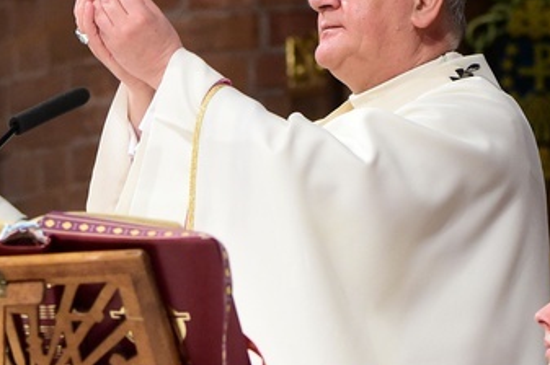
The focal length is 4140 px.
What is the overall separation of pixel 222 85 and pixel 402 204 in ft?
1.16

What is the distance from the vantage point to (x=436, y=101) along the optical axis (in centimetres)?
736

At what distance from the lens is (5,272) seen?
14.2ft

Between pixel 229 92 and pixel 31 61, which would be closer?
pixel 229 92

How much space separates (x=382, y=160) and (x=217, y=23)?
5.38 meters

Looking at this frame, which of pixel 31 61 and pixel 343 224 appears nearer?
pixel 343 224

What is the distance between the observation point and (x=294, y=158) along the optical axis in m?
6.62

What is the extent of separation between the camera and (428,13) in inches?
307

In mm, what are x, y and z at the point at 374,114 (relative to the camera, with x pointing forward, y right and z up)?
(6924, 166, 113)

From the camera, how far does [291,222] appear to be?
663 centimetres

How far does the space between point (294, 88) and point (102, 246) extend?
7607 millimetres

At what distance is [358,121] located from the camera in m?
6.93

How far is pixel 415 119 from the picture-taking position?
7.21 meters

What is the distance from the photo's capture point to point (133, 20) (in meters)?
6.67

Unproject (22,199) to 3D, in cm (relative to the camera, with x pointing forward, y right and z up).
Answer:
(1261, -77, -5)

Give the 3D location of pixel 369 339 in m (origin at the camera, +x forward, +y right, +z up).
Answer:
(6.74, 0.15, -0.26)

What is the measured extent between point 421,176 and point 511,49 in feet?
17.5

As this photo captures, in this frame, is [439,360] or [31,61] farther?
[31,61]

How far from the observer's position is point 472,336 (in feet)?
22.5

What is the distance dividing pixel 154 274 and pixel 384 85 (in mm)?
3355

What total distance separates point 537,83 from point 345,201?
5.54 meters
